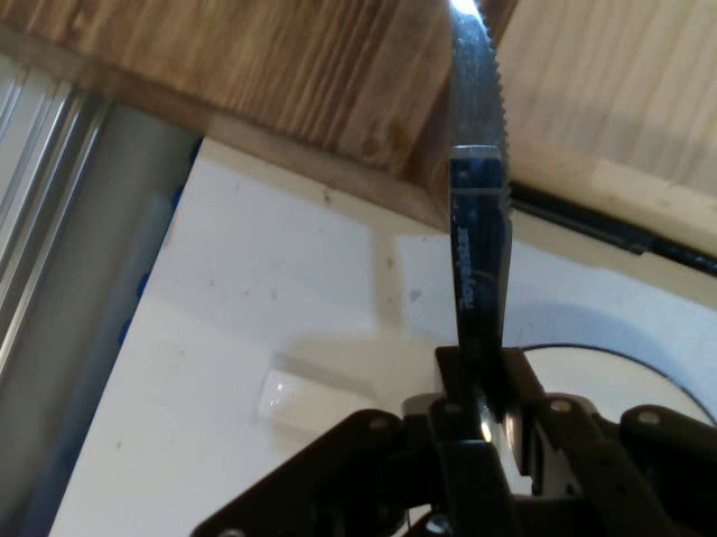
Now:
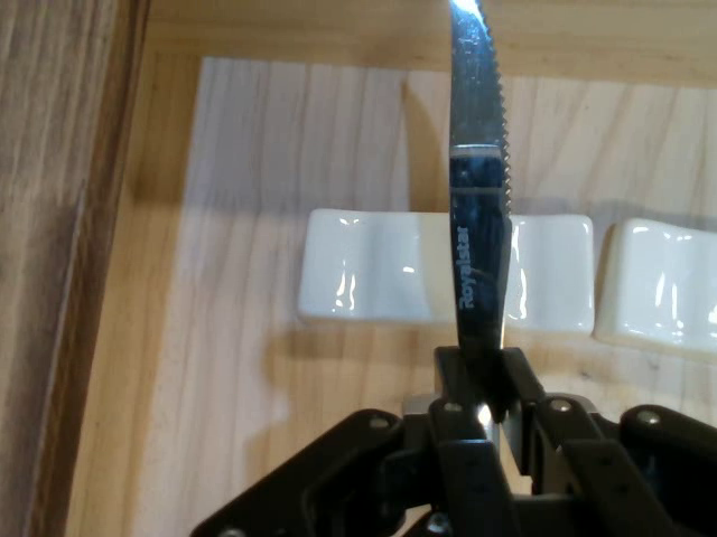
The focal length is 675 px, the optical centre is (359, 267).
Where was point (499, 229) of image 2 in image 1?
moved
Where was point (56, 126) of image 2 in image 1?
out of view
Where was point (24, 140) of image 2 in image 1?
out of view
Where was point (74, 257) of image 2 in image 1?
out of view
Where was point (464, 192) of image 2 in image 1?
moved
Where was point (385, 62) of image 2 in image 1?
out of view
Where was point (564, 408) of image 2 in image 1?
on the gripper
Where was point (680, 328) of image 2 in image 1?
out of view
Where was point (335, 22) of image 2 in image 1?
out of view
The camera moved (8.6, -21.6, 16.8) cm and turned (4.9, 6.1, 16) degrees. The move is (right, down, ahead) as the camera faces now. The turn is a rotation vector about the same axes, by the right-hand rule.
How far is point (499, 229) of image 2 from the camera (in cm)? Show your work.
Same point in image 1: it moved, so can't triangulate
Depth: about 17.1 cm
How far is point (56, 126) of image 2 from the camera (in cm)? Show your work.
Same point in image 1: out of view, so can't triangulate
Depth: about 17.2 cm
